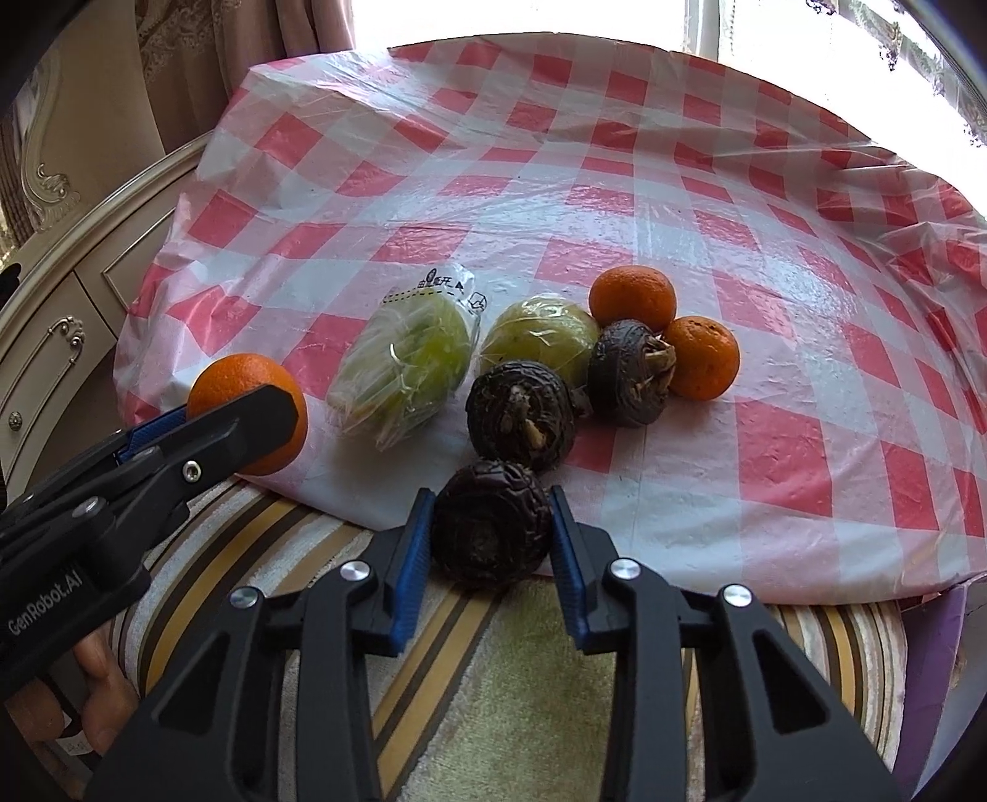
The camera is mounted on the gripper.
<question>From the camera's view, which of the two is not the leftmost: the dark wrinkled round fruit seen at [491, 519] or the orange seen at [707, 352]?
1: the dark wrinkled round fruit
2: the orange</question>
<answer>2</answer>
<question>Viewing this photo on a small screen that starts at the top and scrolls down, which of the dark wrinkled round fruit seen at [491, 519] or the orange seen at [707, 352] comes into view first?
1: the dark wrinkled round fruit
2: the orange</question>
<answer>2</answer>
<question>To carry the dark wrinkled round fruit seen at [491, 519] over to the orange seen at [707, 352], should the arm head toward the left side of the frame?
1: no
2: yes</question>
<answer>1</answer>
